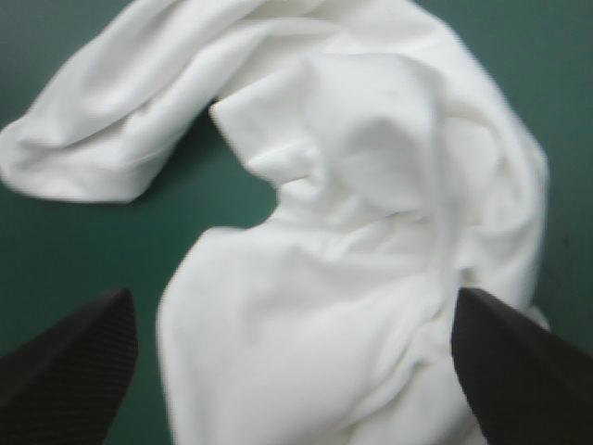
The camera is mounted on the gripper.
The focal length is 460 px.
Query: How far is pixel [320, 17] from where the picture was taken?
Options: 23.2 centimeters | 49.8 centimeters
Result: 23.2 centimeters
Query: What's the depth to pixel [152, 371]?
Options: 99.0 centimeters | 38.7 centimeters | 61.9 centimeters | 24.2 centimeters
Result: 24.2 centimeters
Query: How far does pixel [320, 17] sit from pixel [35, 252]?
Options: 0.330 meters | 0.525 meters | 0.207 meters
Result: 0.207 meters
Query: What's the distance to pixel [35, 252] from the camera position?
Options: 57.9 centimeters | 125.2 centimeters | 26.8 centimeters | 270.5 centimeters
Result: 26.8 centimeters
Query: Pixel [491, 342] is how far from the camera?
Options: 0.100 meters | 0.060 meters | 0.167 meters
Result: 0.100 meters
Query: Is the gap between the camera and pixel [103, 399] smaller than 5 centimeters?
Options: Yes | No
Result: No
